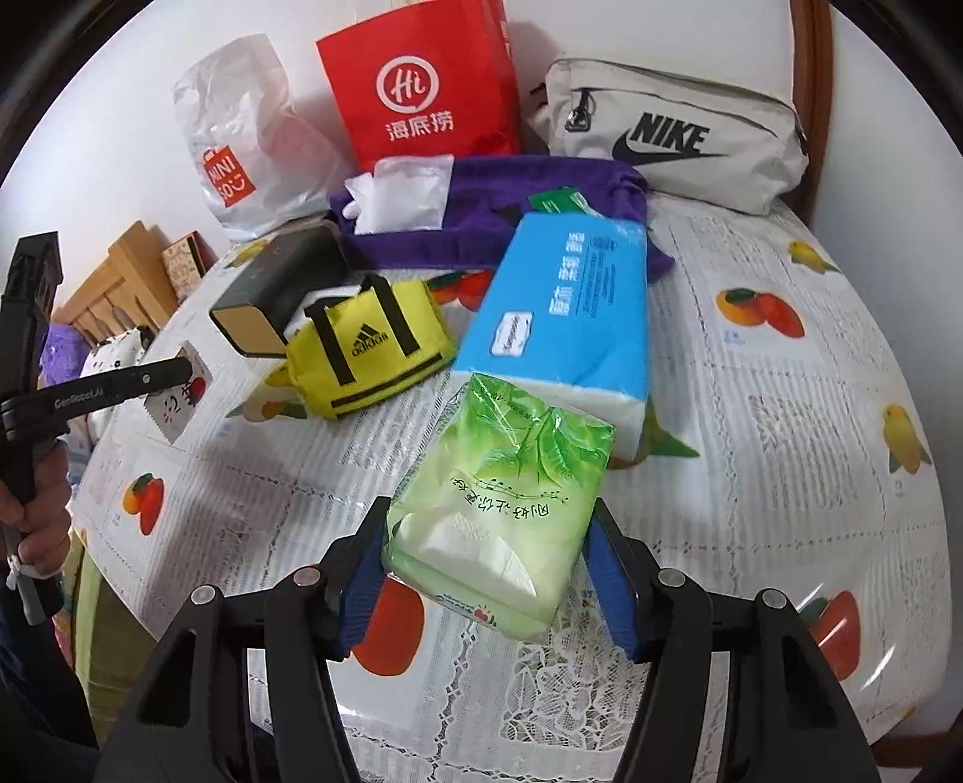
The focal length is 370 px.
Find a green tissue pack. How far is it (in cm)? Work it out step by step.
Position in the image: (489, 515)
Edges: (410, 469), (583, 540)
Size in the image = √((583 − 410)² + (540 − 469)²) = 187 px
Real size ≈ 5.5 cm
Distance from the camera = focal length × real size ÷ size in the image = 370 × 5.5 ÷ 187 = 10.9 cm
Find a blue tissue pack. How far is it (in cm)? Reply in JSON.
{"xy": [560, 324], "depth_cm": 16.5}
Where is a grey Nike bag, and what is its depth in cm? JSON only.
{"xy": [723, 145], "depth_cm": 27.9}
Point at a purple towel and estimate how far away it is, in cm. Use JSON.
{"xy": [489, 191], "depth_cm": 38.7}
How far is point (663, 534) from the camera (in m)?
0.158
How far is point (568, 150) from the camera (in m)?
0.370
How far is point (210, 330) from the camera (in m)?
0.340
